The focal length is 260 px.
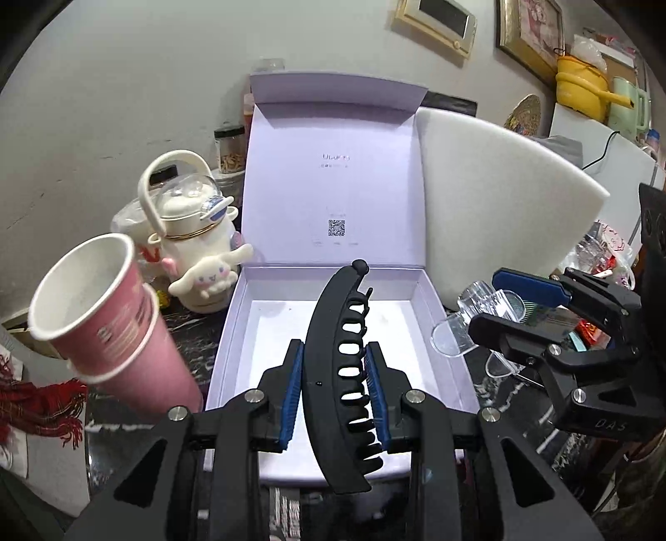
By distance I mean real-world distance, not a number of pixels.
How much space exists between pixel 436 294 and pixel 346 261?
11.0 centimetres

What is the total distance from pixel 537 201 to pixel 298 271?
294 mm

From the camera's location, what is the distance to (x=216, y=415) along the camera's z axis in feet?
0.232

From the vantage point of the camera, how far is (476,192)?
25.0cm

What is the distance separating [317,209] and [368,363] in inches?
8.70

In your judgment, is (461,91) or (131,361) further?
(461,91)

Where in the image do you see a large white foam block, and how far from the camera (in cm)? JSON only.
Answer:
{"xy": [491, 208], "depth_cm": 24.5}

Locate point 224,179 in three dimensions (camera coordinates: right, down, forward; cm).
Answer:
(-18.4, -17.6, 38.6)

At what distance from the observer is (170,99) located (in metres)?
0.296

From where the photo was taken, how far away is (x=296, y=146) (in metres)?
0.283

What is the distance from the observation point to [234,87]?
33.2 centimetres

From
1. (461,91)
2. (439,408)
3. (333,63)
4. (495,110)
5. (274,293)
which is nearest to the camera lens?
(439,408)

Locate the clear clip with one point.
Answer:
(453, 336)

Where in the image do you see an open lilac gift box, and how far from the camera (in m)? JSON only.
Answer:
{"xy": [423, 340], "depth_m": 0.290}

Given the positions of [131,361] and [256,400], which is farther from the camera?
[131,361]

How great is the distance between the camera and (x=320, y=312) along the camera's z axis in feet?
0.408

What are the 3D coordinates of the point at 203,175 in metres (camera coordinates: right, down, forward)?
(-0.140, -0.116, 0.236)

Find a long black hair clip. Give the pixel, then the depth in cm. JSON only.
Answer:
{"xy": [333, 375], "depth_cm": 10.3}

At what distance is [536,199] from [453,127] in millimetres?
130

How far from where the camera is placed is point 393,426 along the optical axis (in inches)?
2.71

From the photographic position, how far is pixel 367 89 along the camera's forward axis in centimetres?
25.6

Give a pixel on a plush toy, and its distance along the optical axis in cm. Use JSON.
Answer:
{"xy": [211, 274], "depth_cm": 24.1}
